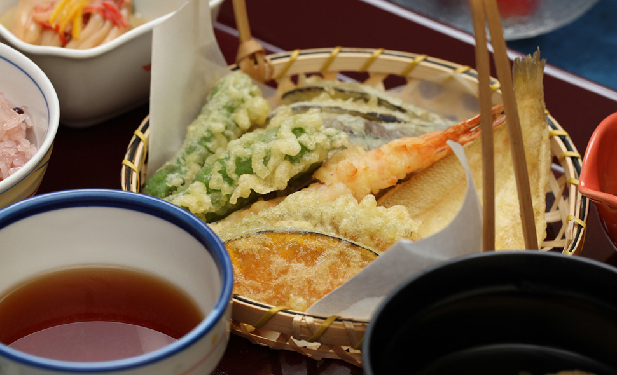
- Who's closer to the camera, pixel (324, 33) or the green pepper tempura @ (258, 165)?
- the green pepper tempura @ (258, 165)
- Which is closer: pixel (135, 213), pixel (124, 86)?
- pixel (135, 213)
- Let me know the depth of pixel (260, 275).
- 358 mm
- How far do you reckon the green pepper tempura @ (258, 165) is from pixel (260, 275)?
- 60 mm
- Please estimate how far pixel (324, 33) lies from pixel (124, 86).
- 167 mm
